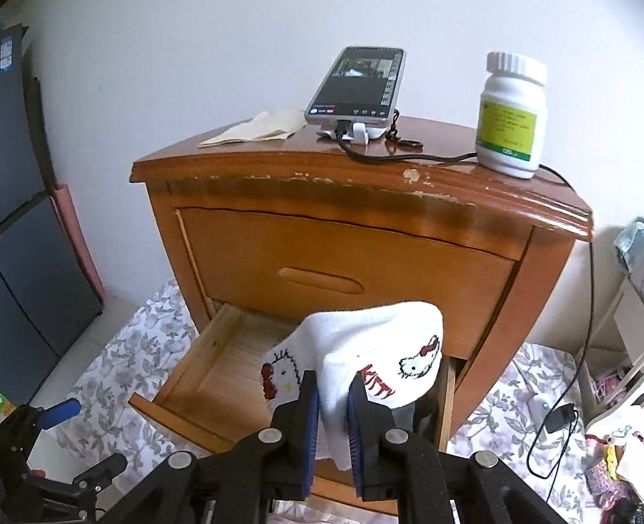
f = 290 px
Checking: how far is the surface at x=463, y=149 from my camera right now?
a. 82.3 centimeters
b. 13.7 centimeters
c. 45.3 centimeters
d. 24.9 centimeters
d.
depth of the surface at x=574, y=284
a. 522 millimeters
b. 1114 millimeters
a.
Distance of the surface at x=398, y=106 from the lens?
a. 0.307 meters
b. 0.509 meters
b.
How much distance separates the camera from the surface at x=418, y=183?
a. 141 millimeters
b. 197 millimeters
b.
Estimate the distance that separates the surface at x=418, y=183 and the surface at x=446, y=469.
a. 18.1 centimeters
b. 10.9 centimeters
a.
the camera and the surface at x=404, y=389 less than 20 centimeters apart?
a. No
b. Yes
b.
